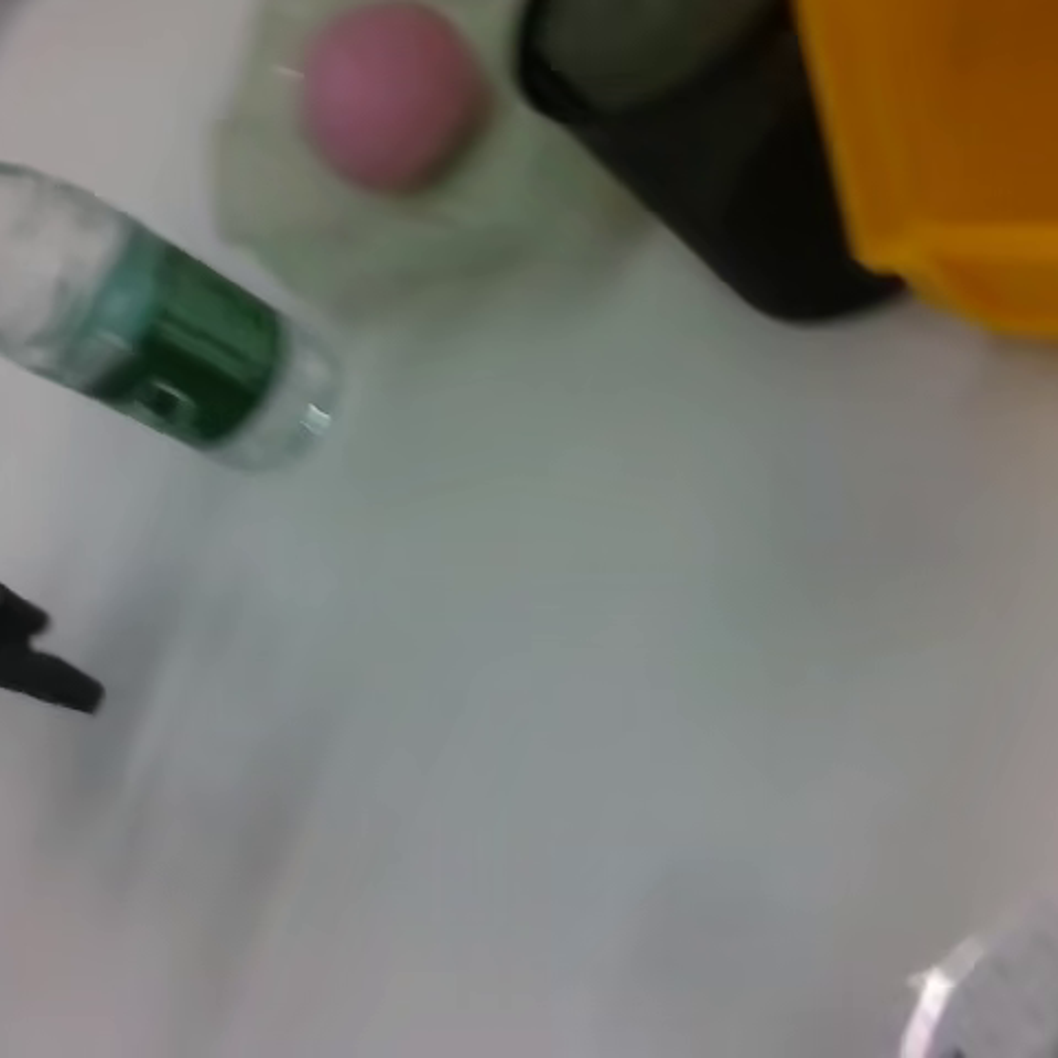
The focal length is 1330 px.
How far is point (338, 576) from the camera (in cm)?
45.3
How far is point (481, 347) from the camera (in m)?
0.45
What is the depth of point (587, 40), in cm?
32.3
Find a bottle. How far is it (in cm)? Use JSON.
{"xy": [133, 322], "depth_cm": 41.6}
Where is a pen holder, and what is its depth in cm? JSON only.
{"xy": [706, 153], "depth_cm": 30.3}
